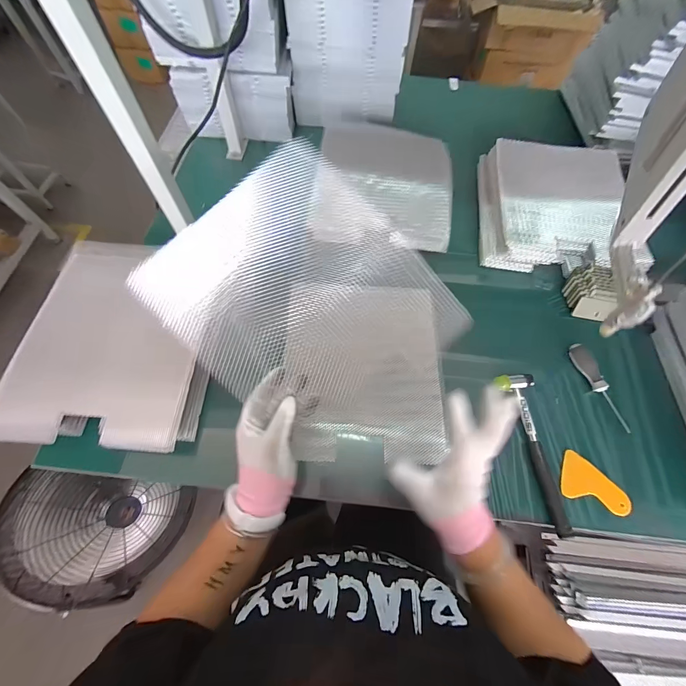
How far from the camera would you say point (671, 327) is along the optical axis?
1.778ft

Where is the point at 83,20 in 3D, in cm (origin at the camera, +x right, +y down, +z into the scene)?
(-26.9, -33.4, 31.8)

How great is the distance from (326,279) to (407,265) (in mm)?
105

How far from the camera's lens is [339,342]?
1.214ft

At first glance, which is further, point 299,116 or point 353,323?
point 299,116

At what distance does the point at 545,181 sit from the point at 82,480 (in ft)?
4.341

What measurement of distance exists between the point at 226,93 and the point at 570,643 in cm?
102.8

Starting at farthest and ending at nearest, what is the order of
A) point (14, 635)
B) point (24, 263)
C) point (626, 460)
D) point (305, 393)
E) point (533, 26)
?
point (533, 26) > point (24, 263) > point (14, 635) > point (626, 460) > point (305, 393)

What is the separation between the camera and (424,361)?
15.05 inches

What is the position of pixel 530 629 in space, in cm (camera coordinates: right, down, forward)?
(18.9, 29.0, 31.0)

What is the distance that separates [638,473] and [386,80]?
96.8 centimetres

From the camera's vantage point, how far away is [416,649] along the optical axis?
9.78 inches

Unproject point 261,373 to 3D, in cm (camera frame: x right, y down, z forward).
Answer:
(-9.3, 3.5, 35.3)

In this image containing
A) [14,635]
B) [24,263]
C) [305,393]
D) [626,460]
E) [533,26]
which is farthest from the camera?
[533,26]

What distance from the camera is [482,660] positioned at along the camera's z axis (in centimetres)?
23.9

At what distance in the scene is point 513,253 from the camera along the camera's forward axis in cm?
60.7

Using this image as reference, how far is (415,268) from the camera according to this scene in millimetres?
386

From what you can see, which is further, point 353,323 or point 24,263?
point 24,263

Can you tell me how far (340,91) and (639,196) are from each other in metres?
0.760

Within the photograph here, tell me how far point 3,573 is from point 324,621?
2.954 feet

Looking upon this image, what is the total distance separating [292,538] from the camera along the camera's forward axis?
0.640m

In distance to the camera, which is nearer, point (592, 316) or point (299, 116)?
point (592, 316)

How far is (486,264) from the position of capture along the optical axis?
635 mm
